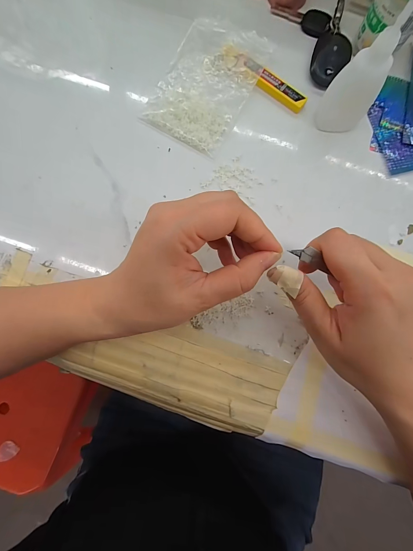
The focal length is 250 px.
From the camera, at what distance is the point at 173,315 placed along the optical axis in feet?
0.51

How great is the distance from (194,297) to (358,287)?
0.10 meters

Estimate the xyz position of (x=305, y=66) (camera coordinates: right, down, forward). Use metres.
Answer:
(0.105, -0.222, 0.263)

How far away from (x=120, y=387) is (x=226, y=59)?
337 mm

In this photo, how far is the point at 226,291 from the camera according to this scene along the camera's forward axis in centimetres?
15.3

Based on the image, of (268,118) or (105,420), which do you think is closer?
(268,118)

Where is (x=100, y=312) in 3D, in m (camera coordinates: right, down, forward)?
(-0.069, 0.024, 0.161)

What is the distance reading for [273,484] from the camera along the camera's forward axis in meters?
0.35

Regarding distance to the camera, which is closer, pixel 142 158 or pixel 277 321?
pixel 277 321

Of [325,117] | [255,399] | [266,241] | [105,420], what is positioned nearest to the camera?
[266,241]

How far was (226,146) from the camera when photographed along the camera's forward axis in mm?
250

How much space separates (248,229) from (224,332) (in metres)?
0.12

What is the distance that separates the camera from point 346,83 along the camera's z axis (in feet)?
0.70

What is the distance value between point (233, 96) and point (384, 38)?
4.90 inches

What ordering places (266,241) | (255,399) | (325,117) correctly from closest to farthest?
(266,241)
(255,399)
(325,117)

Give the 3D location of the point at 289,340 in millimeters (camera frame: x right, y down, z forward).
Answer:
(76, 59, 226)

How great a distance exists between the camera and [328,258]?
15.5cm

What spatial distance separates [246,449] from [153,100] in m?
0.47

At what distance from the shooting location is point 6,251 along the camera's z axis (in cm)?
23.6

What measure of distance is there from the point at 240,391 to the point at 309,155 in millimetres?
238

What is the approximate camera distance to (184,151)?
0.25 metres

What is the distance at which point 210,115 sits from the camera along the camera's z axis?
0.25 meters
